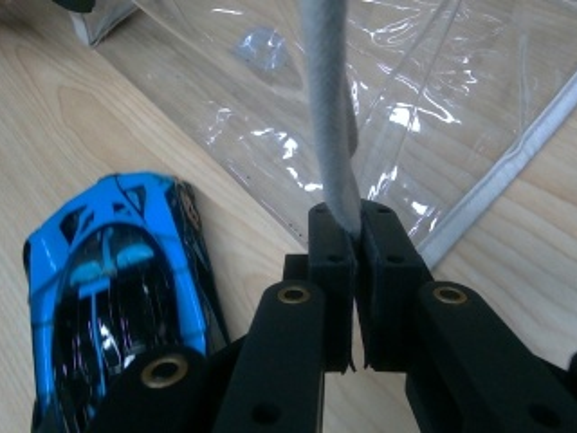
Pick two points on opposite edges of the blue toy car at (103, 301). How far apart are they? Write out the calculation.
Actual size ≈ 6.9 cm
Edges: (29, 305), (217, 297)
Size in pixels = sqrt((217 - 29)^2 + (305 - 297)^2) = 188 px
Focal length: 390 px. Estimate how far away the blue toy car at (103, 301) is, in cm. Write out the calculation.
Distance from the camera = focal length * actual size / size in pixels = 390 * 6.9 / 188 = 14.3 cm
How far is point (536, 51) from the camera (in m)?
0.20
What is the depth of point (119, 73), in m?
0.23
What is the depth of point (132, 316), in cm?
13.6
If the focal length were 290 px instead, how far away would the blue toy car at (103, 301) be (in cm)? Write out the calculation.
Distance from the camera = focal length * actual size / size in pixels = 290 * 6.9 / 188 = 10.6 cm
